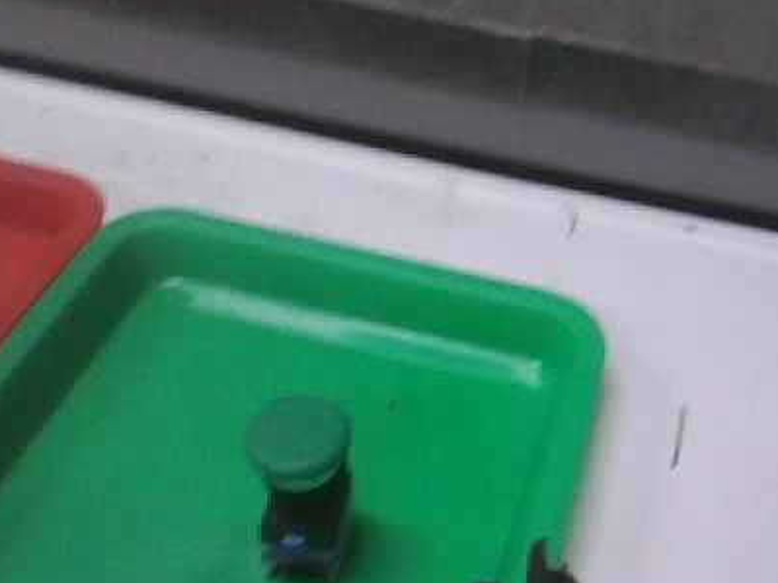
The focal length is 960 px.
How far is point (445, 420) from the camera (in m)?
0.454
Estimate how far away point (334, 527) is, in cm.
37.3
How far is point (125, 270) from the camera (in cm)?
47.9
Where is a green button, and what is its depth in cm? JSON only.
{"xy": [301, 433], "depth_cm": 34.4}
